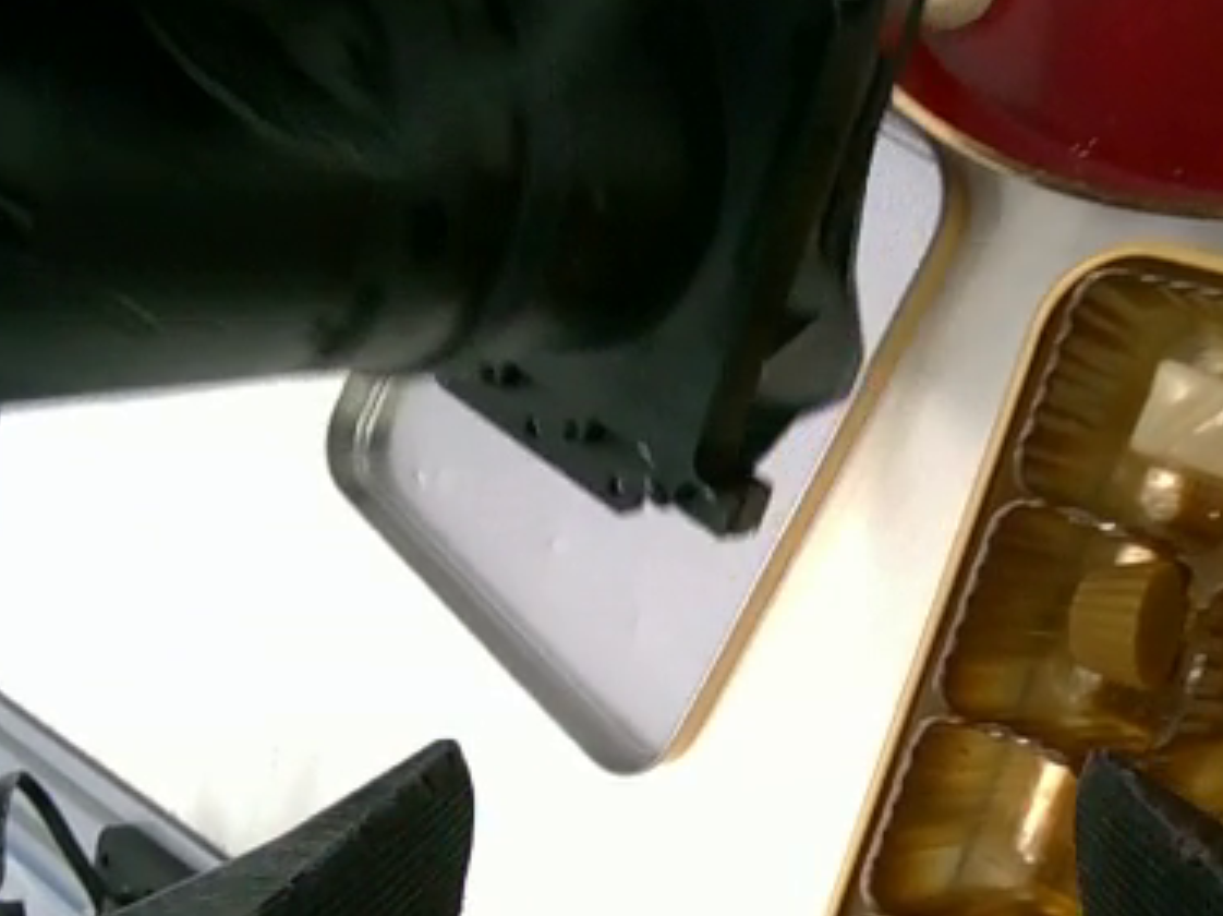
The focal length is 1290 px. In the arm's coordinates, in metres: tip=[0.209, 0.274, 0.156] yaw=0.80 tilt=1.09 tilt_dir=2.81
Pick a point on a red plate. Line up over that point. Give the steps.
Red plate: pixel (1162, 60)
Spot straight below the gripper: (1173, 759)
Offset right in the picture ~ -0.008 m
Offset up in the picture ~ 0.145 m
Picture right, in the arm's axes = (cos(yaw), sin(yaw)) = (cos(0.80), sin(0.80)) = (0.697, 0.717)
Picture up, in the arm's axes = (-sin(yaw), cos(yaw)) = (-0.717, 0.697)
Move = offset right * picture right + offset up * picture up = -0.008 * (0.697, 0.717) + 0.145 * (-0.717, 0.697) = (-0.110, 0.095) m
Target = tip + move = (0.209, 0.274) + (-0.110, 0.095) = (0.099, 0.369) m
Distance to move = sqrt((-0.110)**2 + 0.095**2) = 0.145 m
Lined up already (within 0.02 m)? 0.145 >= 0.02, so no
